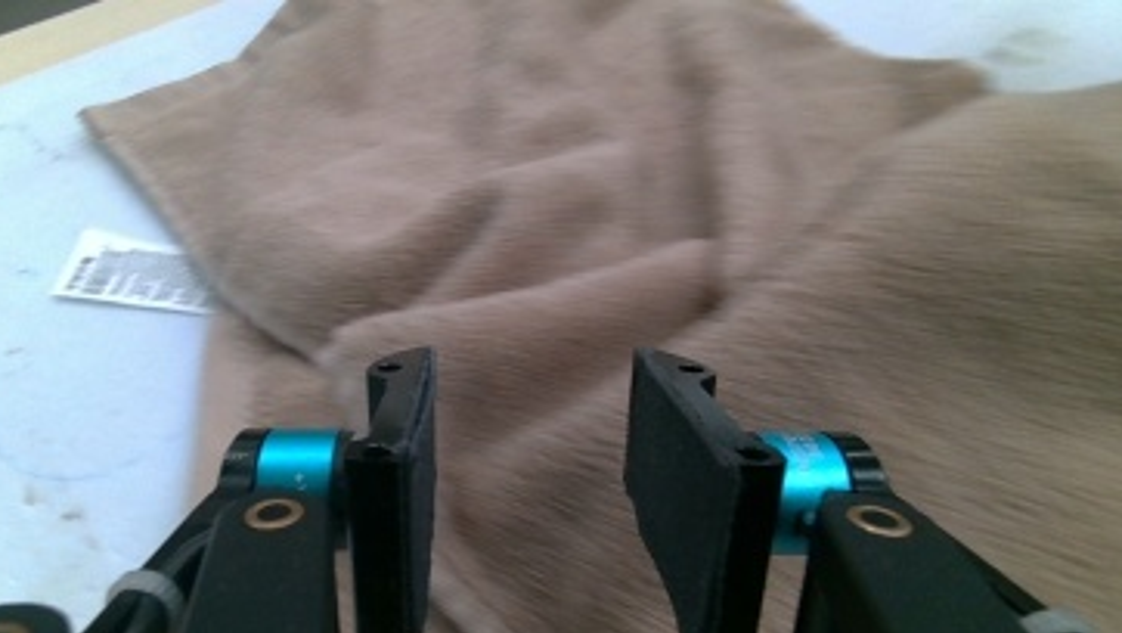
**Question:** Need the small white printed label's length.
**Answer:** Approximately 4.5 cm.

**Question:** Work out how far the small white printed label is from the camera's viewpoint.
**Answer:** Approximately 23.3 cm.

